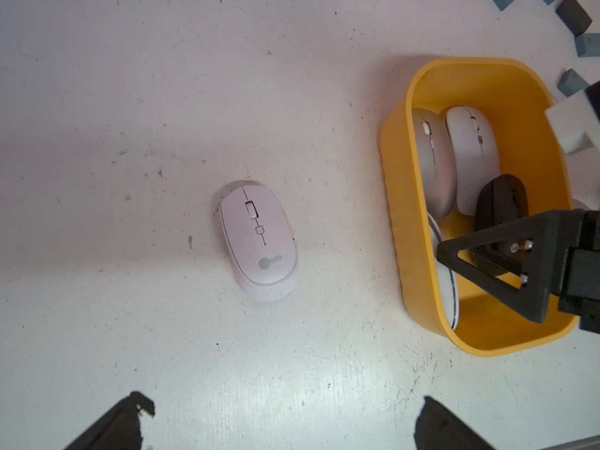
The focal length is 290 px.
Give me the range from the camera to the white mouse @ (260, 242). Report lengths in centimetres. Leave out the unit. -> 24.4
Exceeds 3 cm in width: the white mouse @ (260, 242)? -> yes
What would a ruler say the white mouse @ (260, 242) is, lengthwise? Report lengths in centimetres. Leave out the unit. -> 9.9
